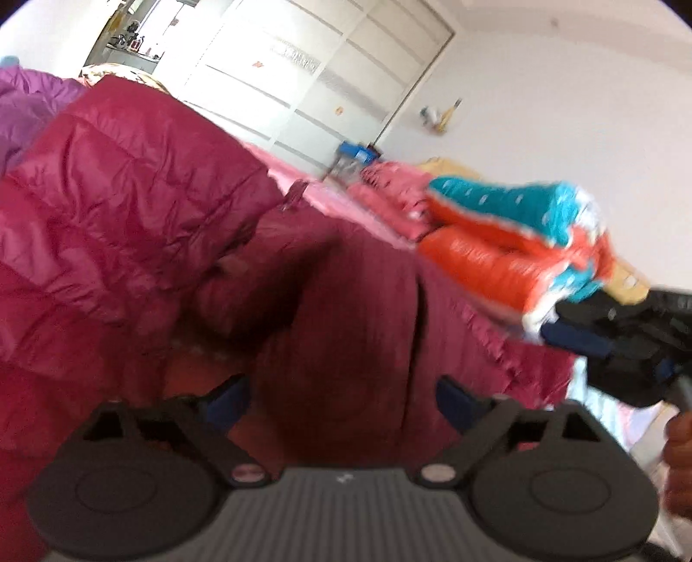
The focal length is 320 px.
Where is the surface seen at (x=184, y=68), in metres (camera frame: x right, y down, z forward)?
(-1.035, -1.503, 1.455)

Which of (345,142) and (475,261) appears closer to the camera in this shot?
(475,261)

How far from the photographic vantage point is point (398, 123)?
216.5cm

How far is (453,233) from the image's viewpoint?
103.4 centimetres

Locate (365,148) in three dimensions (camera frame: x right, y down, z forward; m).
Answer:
(0.135, -1.073, 2.051)

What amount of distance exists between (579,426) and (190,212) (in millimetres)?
196

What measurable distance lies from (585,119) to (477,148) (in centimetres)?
69.4

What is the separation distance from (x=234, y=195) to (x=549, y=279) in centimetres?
84.1

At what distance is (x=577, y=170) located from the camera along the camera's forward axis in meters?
1.15

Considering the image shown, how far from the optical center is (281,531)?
1.69 inches

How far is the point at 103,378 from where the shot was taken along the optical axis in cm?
11.1

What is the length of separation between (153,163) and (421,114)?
2163 millimetres

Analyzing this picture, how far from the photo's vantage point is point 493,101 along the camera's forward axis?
156.8 cm

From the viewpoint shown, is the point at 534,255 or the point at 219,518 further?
the point at 534,255

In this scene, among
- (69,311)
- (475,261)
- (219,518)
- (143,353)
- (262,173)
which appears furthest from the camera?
(475,261)

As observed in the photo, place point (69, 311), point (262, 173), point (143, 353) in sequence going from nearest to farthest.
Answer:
point (69, 311)
point (143, 353)
point (262, 173)

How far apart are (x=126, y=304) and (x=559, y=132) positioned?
1.87 meters

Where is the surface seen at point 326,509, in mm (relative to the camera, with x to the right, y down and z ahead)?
(-3, 37, 49)

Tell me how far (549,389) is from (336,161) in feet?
7.24

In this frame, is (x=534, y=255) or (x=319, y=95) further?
(x=319, y=95)

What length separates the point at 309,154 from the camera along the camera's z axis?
215.2 centimetres

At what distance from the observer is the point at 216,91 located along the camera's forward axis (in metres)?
1.61

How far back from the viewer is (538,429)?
0.08 m
